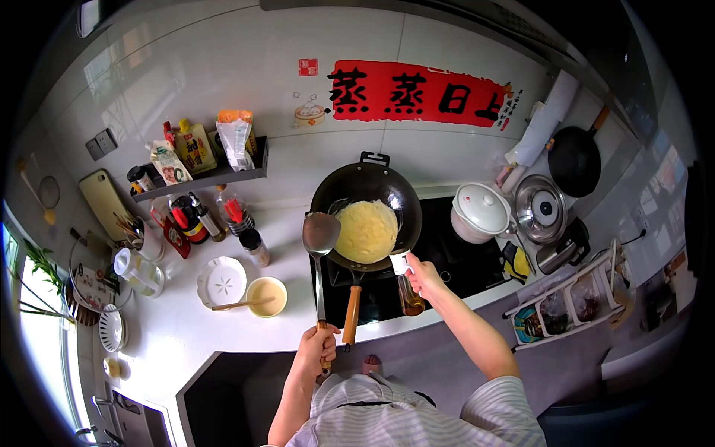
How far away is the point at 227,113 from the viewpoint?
18.16 inches

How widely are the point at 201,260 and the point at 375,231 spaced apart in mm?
653

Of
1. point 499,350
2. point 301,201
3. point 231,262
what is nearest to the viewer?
point 499,350

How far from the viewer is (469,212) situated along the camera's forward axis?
2.291 ft

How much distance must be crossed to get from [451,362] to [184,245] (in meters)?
1.638

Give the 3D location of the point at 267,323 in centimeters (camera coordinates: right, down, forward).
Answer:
(-25.7, 31.2, 61.1)

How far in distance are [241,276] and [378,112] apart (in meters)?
0.691

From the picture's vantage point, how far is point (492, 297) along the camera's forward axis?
2.510ft

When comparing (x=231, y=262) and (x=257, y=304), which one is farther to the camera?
(x=231, y=262)

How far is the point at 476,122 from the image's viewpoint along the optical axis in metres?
0.712

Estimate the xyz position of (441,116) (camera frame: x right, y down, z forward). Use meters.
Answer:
(0.301, -0.351, 0.676)

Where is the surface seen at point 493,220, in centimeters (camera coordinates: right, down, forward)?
(48.5, 0.1, 68.5)

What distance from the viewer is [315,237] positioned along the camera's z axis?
49.1cm

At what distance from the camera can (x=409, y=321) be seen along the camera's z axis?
673 mm

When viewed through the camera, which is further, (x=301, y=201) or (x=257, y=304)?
(x=301, y=201)

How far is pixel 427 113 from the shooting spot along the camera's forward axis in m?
0.660

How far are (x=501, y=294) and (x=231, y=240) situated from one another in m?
1.082

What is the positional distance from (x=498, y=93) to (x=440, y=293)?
28.18 inches

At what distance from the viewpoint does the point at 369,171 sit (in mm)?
720

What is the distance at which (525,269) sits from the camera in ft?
2.475

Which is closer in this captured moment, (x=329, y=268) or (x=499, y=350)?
(x=499, y=350)

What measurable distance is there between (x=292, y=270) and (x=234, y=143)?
433 mm

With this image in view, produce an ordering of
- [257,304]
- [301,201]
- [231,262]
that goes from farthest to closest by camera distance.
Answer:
[301,201]
[231,262]
[257,304]
